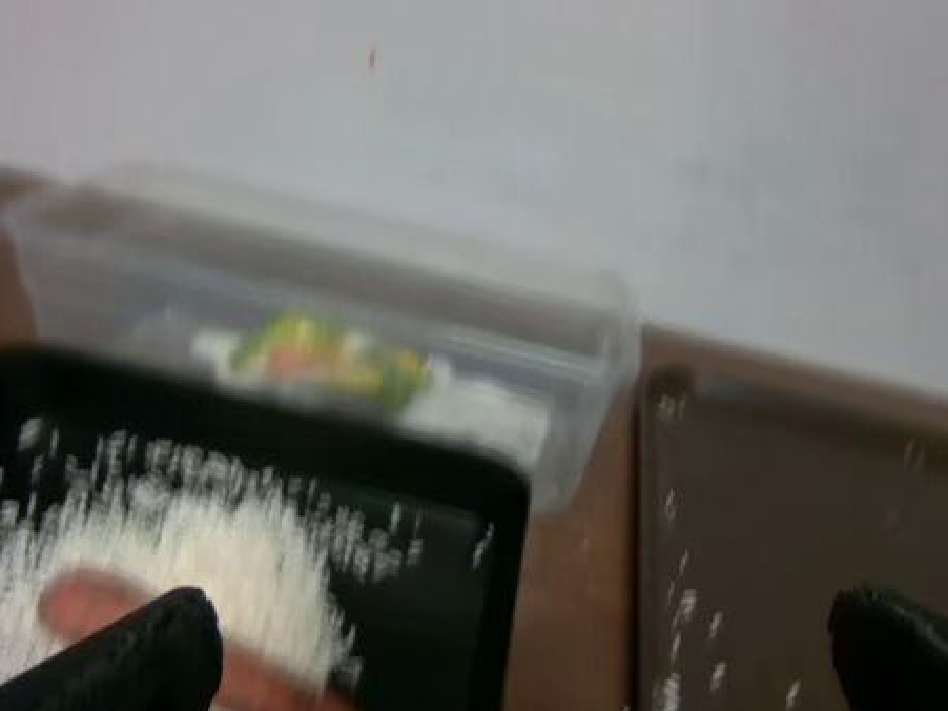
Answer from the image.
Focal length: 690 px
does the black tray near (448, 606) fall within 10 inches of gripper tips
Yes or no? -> yes
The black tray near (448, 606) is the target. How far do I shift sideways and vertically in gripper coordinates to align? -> left by 1.2 inches / down by 5.9 inches
